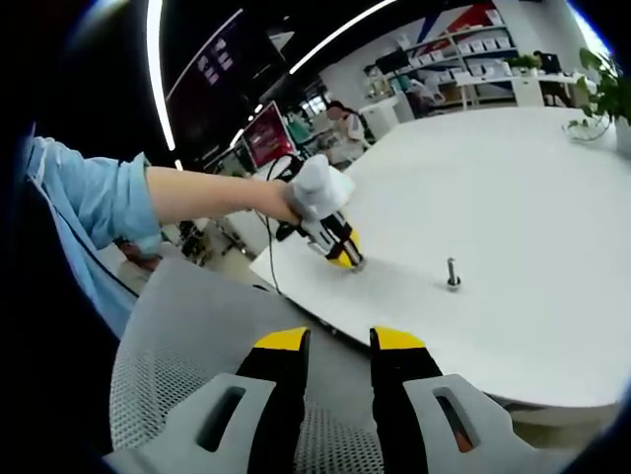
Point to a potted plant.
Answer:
[601,89]

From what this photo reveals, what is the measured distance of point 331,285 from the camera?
395 mm

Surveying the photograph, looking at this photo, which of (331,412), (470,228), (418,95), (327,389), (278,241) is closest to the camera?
(331,412)

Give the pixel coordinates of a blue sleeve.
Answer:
(89, 202)

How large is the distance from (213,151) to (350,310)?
5.114 metres

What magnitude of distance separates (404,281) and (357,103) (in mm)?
5100

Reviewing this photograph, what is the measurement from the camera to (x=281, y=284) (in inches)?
19.16

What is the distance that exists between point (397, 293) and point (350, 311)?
0.082 meters

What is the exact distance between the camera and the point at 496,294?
0.665ft

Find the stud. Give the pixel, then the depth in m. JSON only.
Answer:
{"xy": [453, 274], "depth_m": 0.237}

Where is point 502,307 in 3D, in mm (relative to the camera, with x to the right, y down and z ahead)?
(220, 88, 185)

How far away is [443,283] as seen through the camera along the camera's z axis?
268 millimetres

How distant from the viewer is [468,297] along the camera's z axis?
22.8 centimetres

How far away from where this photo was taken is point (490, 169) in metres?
0.381

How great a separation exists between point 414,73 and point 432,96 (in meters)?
0.879

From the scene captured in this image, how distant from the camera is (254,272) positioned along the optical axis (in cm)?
61.7

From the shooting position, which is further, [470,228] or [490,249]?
[470,228]

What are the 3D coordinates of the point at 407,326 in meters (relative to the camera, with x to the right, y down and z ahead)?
(0.107, 0.120, 0.252)

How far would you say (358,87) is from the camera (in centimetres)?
395.6

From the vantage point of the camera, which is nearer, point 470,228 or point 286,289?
point 470,228

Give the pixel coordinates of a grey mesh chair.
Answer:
(187, 365)
